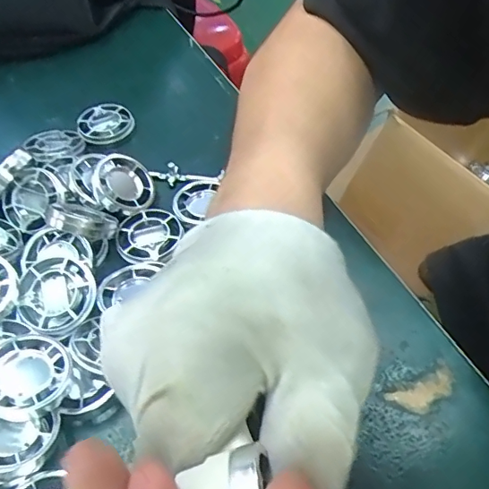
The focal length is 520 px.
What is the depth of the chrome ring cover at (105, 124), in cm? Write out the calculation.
Endpoints: (76, 124), (135, 124)
Real span ≈ 4.2 cm
Apparent span = 135 − 76 = 59 px
Depth = focal length × real span / apparent span = 520 × 4.2 / 59 = 37.0 cm
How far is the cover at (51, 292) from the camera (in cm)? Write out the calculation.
Endpoints: (18, 298), (96, 297)
Real span ≈ 3.8 cm
Apparent span = √((96 − 18)² + (298 − 297)²) = 78 px
Depth = focal length × real span / apparent span = 520 × 3.8 / 78 = 25.3 cm
